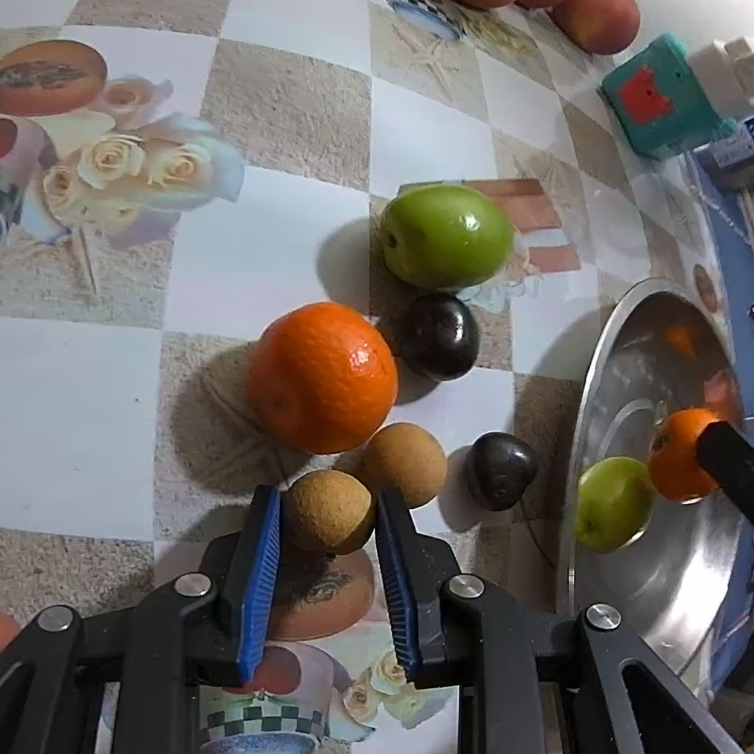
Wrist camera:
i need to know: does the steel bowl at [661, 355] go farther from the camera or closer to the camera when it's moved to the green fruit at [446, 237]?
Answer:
closer
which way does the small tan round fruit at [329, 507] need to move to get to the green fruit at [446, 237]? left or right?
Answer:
right
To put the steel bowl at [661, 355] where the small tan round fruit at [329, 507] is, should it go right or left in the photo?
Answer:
left
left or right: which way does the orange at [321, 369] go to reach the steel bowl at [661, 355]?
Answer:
right
